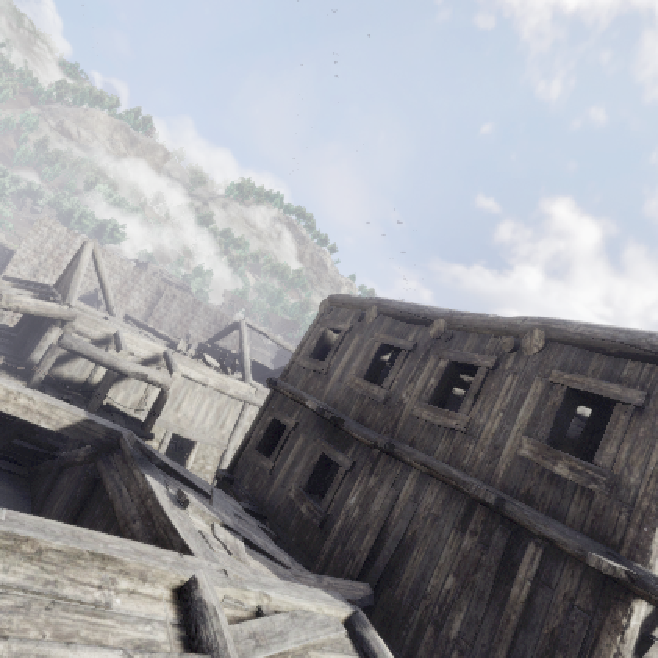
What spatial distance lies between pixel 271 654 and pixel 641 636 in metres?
4.57

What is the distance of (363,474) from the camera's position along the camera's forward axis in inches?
385

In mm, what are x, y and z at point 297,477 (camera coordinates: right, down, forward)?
(-735, 3311, 11211)

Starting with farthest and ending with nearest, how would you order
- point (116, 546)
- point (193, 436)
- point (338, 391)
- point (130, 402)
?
point (193, 436) > point (130, 402) > point (338, 391) > point (116, 546)

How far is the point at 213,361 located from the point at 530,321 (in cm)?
1746

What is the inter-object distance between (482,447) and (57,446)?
8.22m

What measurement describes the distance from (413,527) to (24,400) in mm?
6712

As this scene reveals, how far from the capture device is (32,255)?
1244 inches

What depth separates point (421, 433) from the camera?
9.36m

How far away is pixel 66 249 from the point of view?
108 feet

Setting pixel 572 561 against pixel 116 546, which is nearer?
pixel 116 546

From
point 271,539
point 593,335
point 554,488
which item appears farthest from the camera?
point 271,539

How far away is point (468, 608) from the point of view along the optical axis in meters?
7.24

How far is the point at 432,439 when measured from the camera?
911 cm

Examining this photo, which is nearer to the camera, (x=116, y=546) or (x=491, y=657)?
(x=116, y=546)

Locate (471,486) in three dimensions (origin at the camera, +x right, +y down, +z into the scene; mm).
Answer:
(2077, 2346, 7699)

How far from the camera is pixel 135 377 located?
1917 cm

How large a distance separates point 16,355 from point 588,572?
22.2 metres

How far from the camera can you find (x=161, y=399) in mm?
19738

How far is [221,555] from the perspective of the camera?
221 inches

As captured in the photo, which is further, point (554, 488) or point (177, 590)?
point (554, 488)

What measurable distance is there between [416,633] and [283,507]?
4.19m

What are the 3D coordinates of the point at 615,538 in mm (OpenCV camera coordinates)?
(3434, 2539, 6449)
